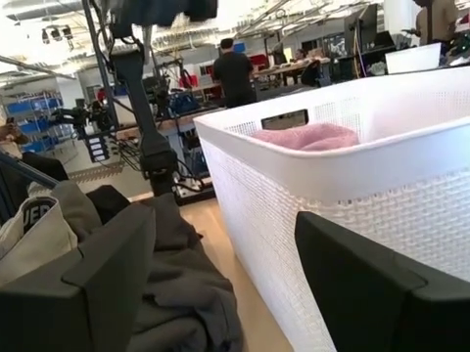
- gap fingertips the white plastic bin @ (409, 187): 10 cm.
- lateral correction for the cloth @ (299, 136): Right.
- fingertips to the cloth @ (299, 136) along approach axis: 38 cm.
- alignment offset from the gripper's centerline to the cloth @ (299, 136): Right 15 cm / down 6 cm.
